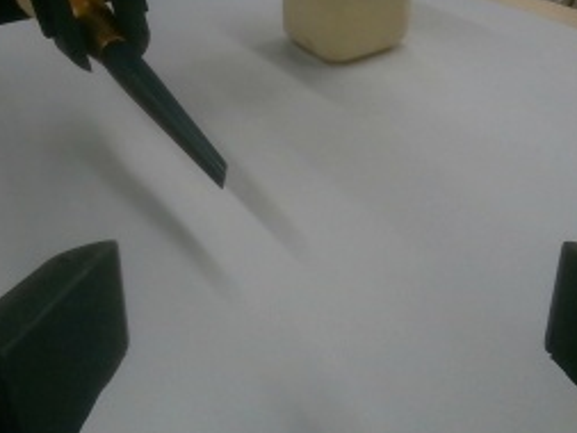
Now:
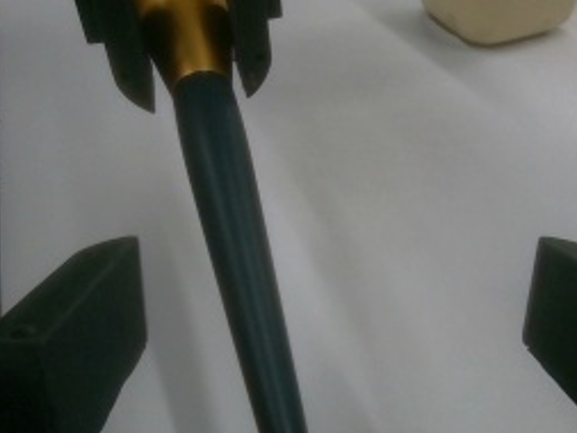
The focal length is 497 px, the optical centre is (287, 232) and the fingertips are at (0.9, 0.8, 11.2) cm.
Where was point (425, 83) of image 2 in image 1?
[297, 98]
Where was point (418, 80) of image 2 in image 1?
[291, 96]
